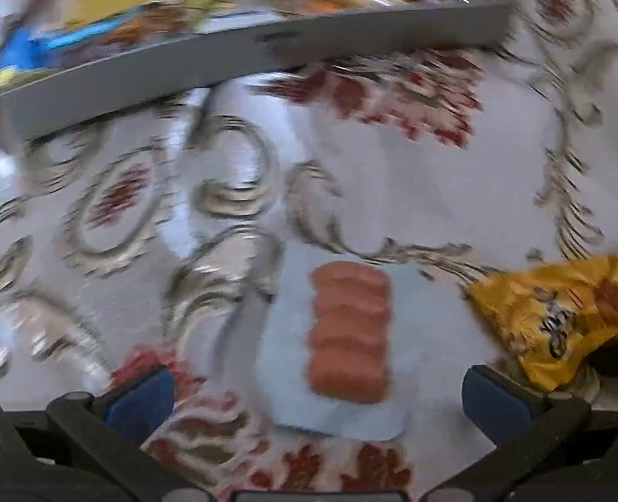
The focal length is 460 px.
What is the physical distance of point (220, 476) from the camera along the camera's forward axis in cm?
14.4

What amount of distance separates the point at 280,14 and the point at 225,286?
6.33 inches

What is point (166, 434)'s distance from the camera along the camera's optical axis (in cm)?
15.3

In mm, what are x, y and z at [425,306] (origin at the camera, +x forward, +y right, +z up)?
(194, 51, -24)

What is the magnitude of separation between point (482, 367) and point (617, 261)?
11.7 cm

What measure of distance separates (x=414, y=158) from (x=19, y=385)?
0.727 feet

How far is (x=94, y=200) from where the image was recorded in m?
0.21

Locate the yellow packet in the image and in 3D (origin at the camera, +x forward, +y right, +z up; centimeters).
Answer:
[578,312], at (16.5, 11.3, -2.5)

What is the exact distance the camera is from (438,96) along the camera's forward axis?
0.801 ft

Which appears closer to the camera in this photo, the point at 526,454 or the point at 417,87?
the point at 526,454

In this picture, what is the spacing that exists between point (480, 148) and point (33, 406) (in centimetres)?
25.7

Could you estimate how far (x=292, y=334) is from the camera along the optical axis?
0.581 feet

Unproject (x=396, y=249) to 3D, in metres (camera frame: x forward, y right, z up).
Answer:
(0.217, 0.043, 0.001)

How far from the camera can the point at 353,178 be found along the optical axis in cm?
22.7

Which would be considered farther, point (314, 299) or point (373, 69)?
point (373, 69)

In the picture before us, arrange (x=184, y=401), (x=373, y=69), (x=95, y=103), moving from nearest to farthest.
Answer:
(x=184, y=401), (x=95, y=103), (x=373, y=69)

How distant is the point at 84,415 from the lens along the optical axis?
86mm

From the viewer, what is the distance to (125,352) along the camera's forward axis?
0.552 feet
